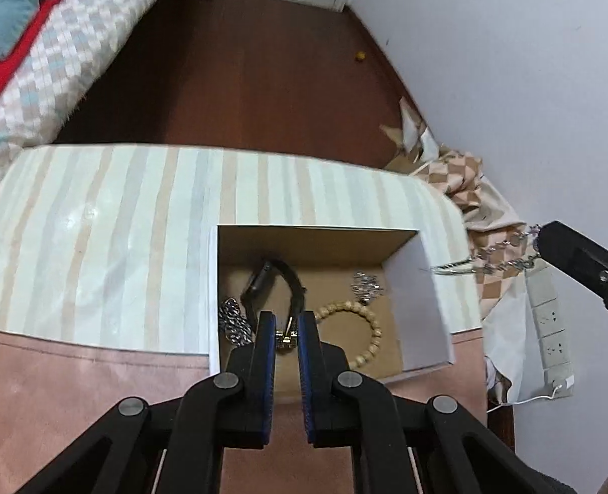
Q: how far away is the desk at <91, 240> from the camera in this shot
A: about 23.5 cm
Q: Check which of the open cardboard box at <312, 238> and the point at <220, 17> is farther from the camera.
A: the point at <220, 17>
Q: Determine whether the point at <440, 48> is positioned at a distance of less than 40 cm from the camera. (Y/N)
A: N
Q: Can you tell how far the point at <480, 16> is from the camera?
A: about 71.8 cm
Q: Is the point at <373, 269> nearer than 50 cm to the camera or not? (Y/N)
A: Y
